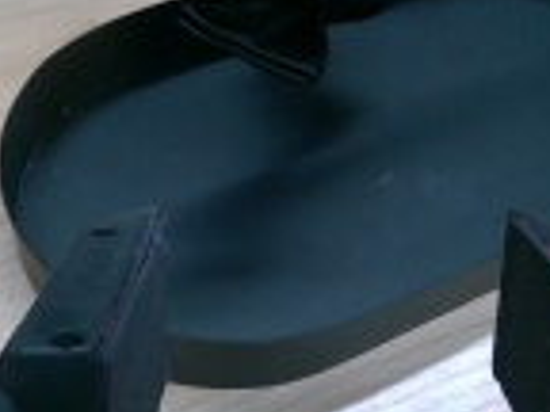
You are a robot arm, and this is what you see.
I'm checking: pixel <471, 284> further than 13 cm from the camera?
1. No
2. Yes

2.

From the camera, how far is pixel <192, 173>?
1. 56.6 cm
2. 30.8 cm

2.

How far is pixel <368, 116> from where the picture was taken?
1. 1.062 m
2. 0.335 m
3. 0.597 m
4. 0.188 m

2.

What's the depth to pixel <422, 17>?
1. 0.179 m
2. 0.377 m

2.

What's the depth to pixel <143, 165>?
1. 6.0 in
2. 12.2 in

2.

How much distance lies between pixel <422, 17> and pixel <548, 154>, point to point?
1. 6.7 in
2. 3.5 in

2.

